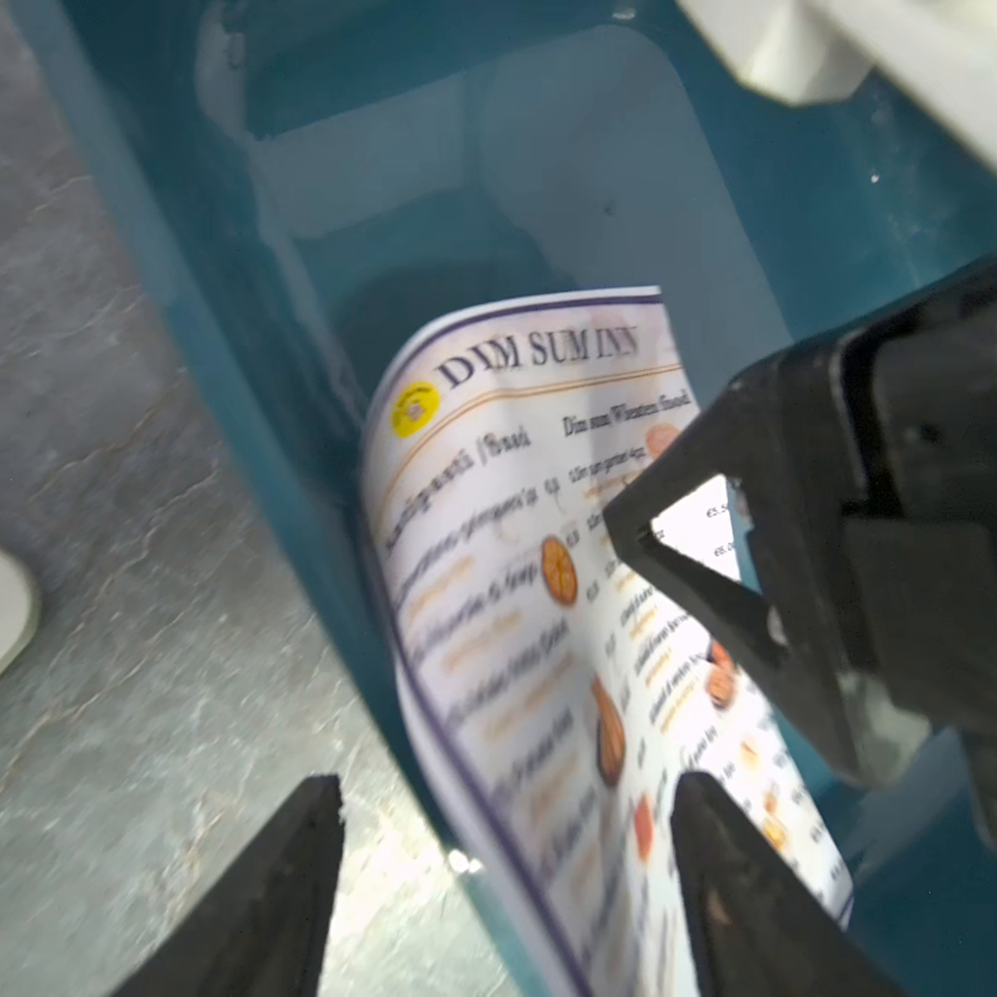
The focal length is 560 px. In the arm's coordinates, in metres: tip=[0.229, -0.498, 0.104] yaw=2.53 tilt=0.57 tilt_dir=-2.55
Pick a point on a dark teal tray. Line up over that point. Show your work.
Dark teal tray: at (358, 168)
Where the gripper would land: (436, 676)
Error right in the image ~ -0.025 m
Error up in the image ~ 0.146 m
Image right, in the arm's axes = (cos(yaw), sin(yaw)) = (cos(2.53), sin(2.53)) = (-0.819, 0.574)
Image up, in the arm's axes = (-sin(yaw), cos(yaw)) = (-0.574, -0.819)
Move = error right * image right + error up * image up = -0.025 * (-0.819, 0.574) + 0.146 * (-0.574, -0.819) = (-0.063, -0.134) m
New position = tip + move = (0.229, -0.498) + (-0.063, -0.134) = (0.166, -0.632) m
Distance to move = sqrt((-0.063)**2 + (-0.134)**2) = 0.148 m
Lined up before the move (within 0.02 m)? 0.148 >= 0.02, so no
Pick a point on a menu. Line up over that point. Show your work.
Menu: at (574, 690)
Where the gripper would land: (436, 676)
Error right in the image ~ 0.023 m
Error up in the image ~ 0.011 m, after correcting for the viewing angle (in raw pixels, the point is below the landing spot)
Image right, in the arm's axes = (cos(yaw), sin(yaw)) = (cos(2.53), sin(2.53)) = (-0.819, 0.574)
Image up, in the arm's axes = (-sin(yaw), cos(yaw)) = (-0.574, -0.819)
Move = error right * image right + error up * image up = 0.023 * (-0.819, 0.574) + 0.011 * (-0.574, -0.819) = (-0.025, 0.004) m
New position = tip + move = (0.229, -0.498) + (-0.025, 0.004) = (0.204, -0.494) m
Distance to move = sqrt((-0.025)**2 + 0.004**2) = 0.025 m
Lined up before the move (within 0.02 m)? 0.025 >= 0.02, so no
